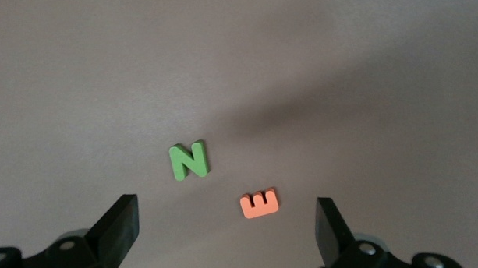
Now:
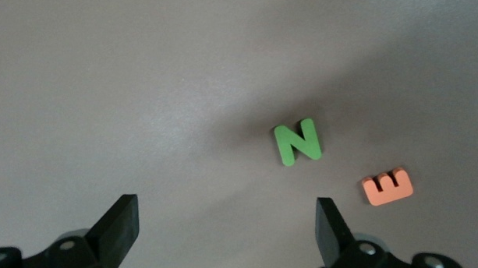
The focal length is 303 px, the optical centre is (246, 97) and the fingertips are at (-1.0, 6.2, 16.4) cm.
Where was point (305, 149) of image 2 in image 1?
[193, 167]
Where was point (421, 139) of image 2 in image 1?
[289, 166]
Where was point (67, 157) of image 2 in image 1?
out of view
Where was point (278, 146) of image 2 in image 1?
[172, 163]
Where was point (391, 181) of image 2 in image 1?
[262, 199]
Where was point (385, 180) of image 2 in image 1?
[257, 197]
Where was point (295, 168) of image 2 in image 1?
[185, 183]
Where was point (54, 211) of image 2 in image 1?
out of view
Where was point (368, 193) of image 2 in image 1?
[243, 208]
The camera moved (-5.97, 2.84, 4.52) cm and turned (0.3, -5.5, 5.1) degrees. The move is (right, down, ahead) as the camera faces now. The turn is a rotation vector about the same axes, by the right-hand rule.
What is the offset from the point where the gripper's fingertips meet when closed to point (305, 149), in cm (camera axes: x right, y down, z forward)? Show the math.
In image 1: (193, 167)
Lens distortion: small
With the camera's turn undone = (193, 167) rotated by (-0.3, 5.5, -5.1) degrees = (229, 171)
Parallax in x = 229 − 305 = -76 px
Pixels from centre = 229 − 246 = -17 px
Depth = (focal length × move right − pixels from centre × move ahead) / parallax = (303 × (-5.97) − (-17) × 4.52) / (-76) = (-1808.91 − (-76.84)) / (-76) = -1732.07 / (-76) = 22.8 cm
Right of the camera = (x − centre x) × depth / focal length = (305 − 246) × 22.8 / 303 = 4.4 cm
Down from the camera = (y − centre y) × depth / focal length = (149 − 97) × 22.8 / 303 = 3.9 cm
From the fingertips = (right, down, depth) − fingertips = (4.4, 3.9, 22.8) − (-1.0, 6.2, 16.4) = (5.4, -2.3, 6.4) cm
Between the fingers? no
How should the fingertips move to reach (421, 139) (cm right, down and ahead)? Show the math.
In image 1: (289, 166)
Lens distortion: small
With the camera's turn undone = (289, 166) rotated by (-0.3, 5.5, -5.1) degrees = (325, 164)
Parallax in x = 325 − 421 = -96 px
Pixels from centre = 325 − 246 = 79 px
Depth = (focal length × move right − pixels from centre × move ahead) / parallax = (303 × (-5.97) − 79 × 4.52) / (-96) = (-1808.91 − 357.08) / (-96) = -2165.99 / (-96) = 22.6 cm
Right of the camera ≈ 13.2 cm
Down from the camera ≈ 3.2 cm
From the fingertips = (right, down, depth) − fingertips = (13.2, 3.2, 22.6) − (-1.0, 6.2, 16.4) = (14.2, -3.0, 6.2) cm
Between the fingers? no
